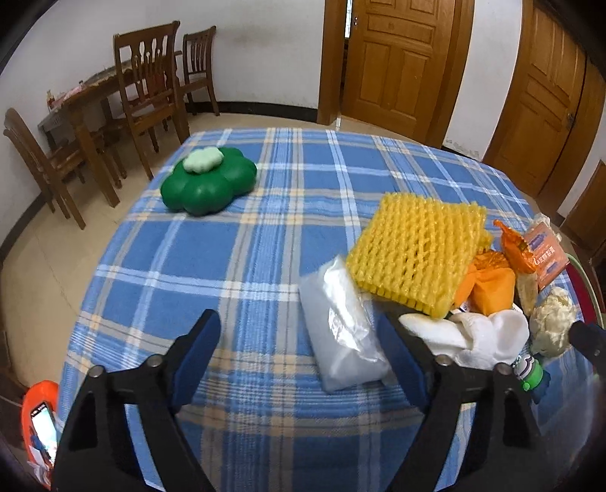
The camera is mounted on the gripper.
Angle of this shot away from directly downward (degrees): 39°
